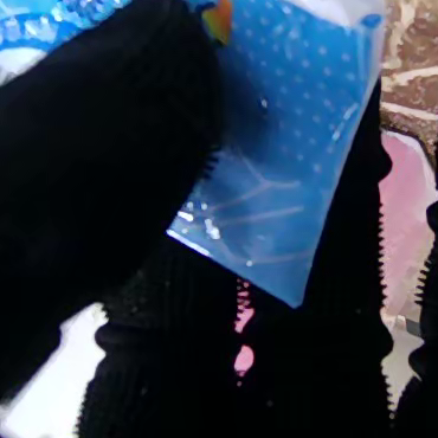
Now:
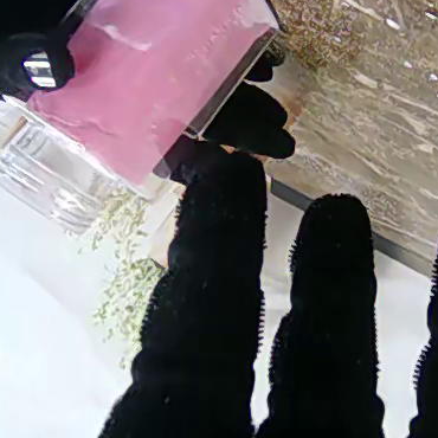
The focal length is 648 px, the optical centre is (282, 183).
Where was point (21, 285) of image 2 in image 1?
out of view
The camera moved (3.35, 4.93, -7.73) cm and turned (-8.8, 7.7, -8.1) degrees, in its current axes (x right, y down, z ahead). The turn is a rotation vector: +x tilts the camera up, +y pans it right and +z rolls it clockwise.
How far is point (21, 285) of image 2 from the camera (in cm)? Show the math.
Same point in image 1: out of view, so can't triangulate
Estimated depth ≈ 93.1 cm
